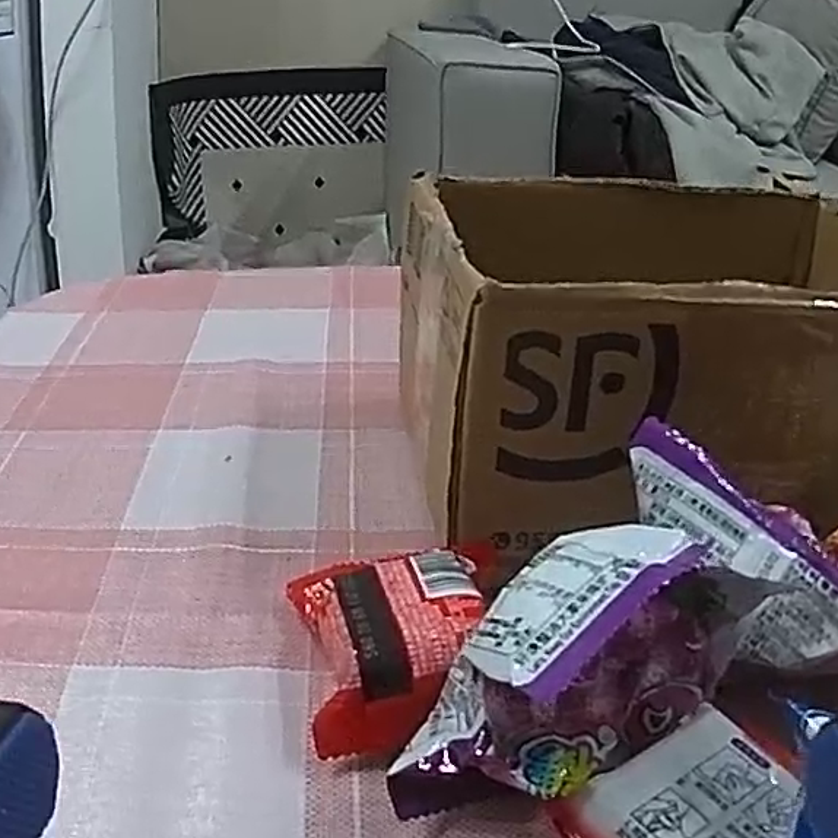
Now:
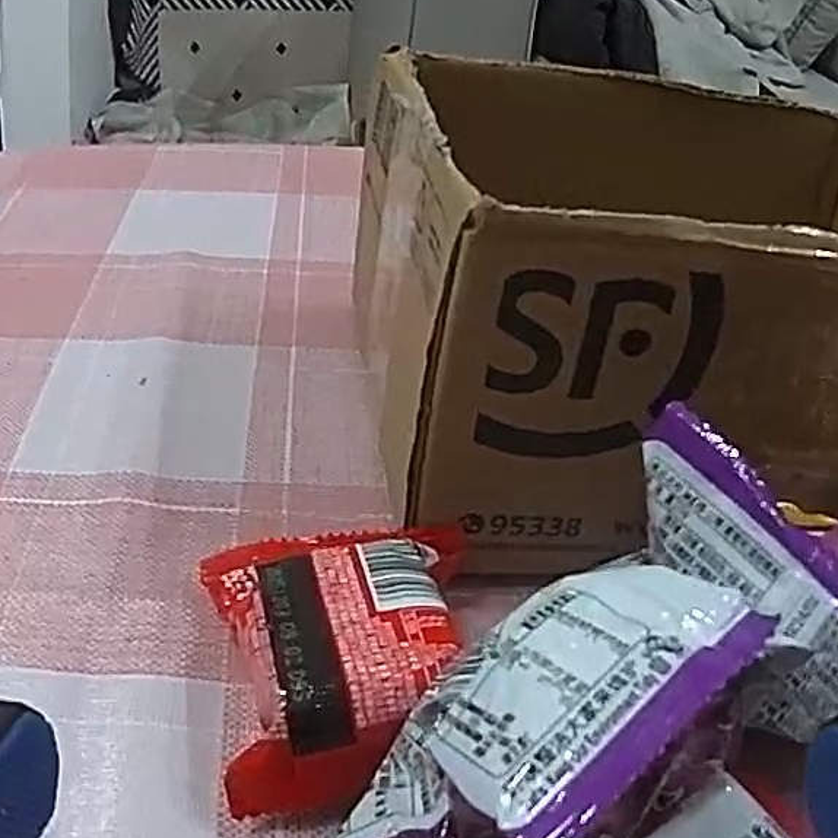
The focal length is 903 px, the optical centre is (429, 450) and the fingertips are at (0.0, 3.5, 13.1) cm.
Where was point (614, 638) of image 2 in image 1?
[592, 564]
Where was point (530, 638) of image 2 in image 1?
[533, 572]
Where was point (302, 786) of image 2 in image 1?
[373, 727]
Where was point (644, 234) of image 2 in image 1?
[611, 297]
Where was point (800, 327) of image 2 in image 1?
[750, 362]
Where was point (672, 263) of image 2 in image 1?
[636, 318]
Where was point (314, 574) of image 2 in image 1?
[377, 578]
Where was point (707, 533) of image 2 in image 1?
[686, 512]
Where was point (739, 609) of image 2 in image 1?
[704, 553]
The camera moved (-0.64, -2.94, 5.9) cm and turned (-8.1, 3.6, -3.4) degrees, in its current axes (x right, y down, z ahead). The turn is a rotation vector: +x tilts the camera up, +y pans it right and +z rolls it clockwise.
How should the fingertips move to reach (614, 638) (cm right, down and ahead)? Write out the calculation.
Match in image 1: (592, 564)
Lens distortion: small
Corrected for the turn = (592, 564) rotated by (8.1, -3.6, 3.4) degrees = (530, 443)
Disparity in y = 443 - 638 = -195 px
Pixels from centre = 443 - 450 = -7 px
Depth = (focal length * move down - pixels from centre * move ahead) / disparity = (903 * (-2.94) - (-7) * 5.9) / (-195) = (-2654.82 - (-41.3)) / (-195) = -2613.52 / (-195) = 13.4 cm
Right of the camera = (x - centre x) * depth / focal length = (614 - 429) * 13.4 / 903 = 2.7 cm
Down from the camera = (y - centre y) * depth / focal length = (638 - 450) * 13.4 / 903 = 2.8 cm
From the fingertips = (right, down, depth) - fingertips = (2.7, 2.8, 13.4) - (0.0, 3.5, 13.1) = (2.7, -0.7, 0.3) cm
If I closed now, would that point be between the fingertips? maybe
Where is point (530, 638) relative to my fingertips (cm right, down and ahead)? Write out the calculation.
Match in image 1: (533, 572)
Lens distortion: small
Corrected for the turn = (533, 572) rotated by (8.1, -3.6, 3.4) degrees = (472, 448)
Disparity in y = 448 - 638 = -190 px
Pixels from centre = 448 - 450 = -2 px
Depth = (focal length * move down - pixels from centre * move ahead) / disparity = (903 * (-2.94) - (-2) * 5.9) / (-190) = (-2654.82 - (-11.8)) / (-190) = -2643.02 / (-190) = 13.9 cm
Right of the camera = (x - centre x) * depth / focal length = (530 - 429) * 13.9 / 903 = 1.6 cm
Down from the camera = (y - centre y) * depth / focal length = (638 - 450) * 13.9 / 903 = 2.9 cm
From the fingertips = (right, down, depth) - fingertips = (1.6, 2.9, 13.9) - (0.0, 3.5, 13.1) = (1.6, -0.6, 0.8) cm
If I closed now, would that point be between the fingertips? maybe
